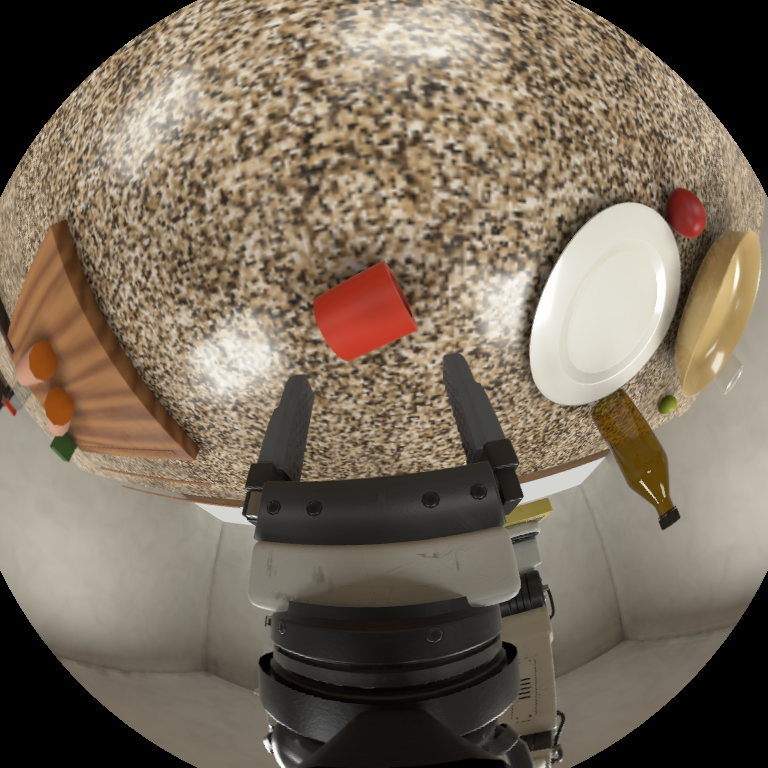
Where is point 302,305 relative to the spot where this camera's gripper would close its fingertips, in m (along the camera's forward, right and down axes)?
(0.060, -0.060, -0.058)

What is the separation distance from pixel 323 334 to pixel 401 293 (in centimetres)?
6.6

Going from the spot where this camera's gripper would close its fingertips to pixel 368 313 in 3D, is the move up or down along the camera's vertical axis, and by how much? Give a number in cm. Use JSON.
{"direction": "up", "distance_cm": 3.7}

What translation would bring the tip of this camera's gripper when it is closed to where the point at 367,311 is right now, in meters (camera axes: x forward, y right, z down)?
(0.015, -0.005, -0.038)

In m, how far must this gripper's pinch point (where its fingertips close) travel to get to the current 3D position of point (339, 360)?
0.106

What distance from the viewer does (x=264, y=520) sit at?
6.1cm

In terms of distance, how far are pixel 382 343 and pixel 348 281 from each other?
0.046m

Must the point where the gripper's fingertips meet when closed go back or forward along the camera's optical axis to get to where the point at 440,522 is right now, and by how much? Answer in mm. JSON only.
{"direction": "back", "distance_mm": 74}

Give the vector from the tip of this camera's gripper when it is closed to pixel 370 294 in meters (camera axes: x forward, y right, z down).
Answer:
(0.012, -0.003, -0.048)

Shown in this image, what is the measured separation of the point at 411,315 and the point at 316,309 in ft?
0.212

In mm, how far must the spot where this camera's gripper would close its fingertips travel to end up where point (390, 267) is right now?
92

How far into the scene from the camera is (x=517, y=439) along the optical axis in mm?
337

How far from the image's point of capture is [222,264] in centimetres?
15.8

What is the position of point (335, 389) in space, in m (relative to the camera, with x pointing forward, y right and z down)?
(0.253, -0.048, 0.005)

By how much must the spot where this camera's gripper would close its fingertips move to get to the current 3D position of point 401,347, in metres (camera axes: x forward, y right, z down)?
(0.092, 0.020, -0.028)

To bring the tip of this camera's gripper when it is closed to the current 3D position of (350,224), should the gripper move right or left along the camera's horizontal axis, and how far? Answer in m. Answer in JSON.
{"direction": "left", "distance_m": 0.018}

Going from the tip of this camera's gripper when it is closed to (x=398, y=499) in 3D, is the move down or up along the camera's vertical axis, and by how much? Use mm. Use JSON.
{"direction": "down", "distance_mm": 34}

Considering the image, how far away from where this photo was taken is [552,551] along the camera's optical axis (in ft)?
8.666

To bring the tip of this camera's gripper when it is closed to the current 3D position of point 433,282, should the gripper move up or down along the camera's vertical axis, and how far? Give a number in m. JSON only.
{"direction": "up", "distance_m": 0.073}

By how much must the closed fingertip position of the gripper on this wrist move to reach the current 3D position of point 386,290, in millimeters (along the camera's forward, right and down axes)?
(9, 6, -49)
